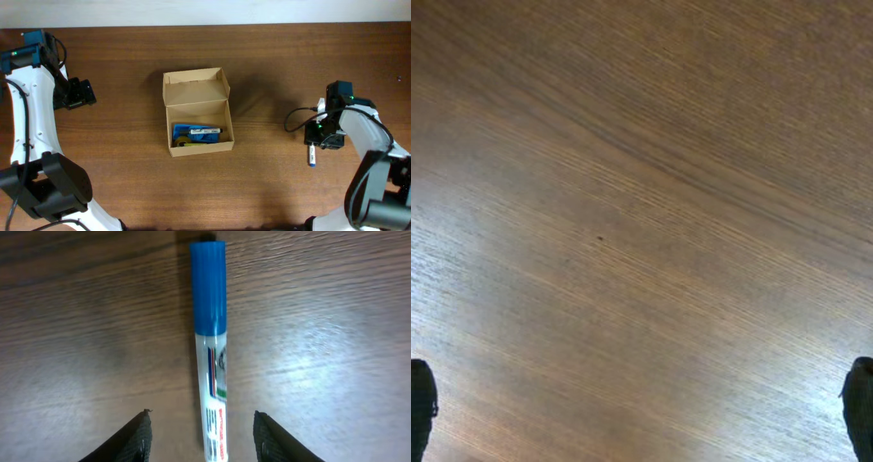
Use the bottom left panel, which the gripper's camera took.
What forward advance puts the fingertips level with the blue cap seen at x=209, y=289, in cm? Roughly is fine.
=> 2 cm
